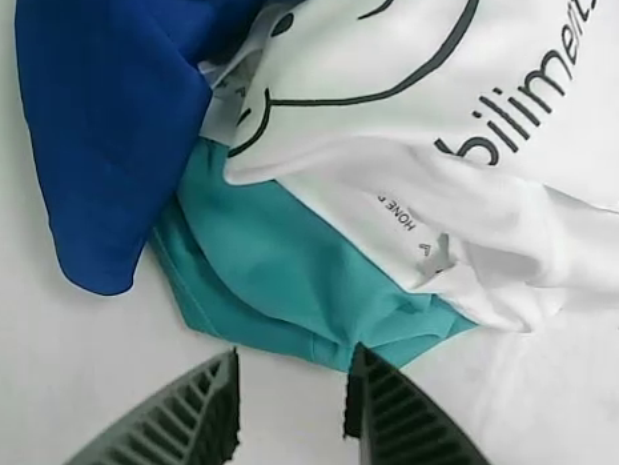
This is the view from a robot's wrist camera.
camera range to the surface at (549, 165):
7 inches.
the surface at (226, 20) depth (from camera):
9 inches.
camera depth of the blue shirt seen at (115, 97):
9 inches.
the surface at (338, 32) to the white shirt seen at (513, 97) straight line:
2 inches.
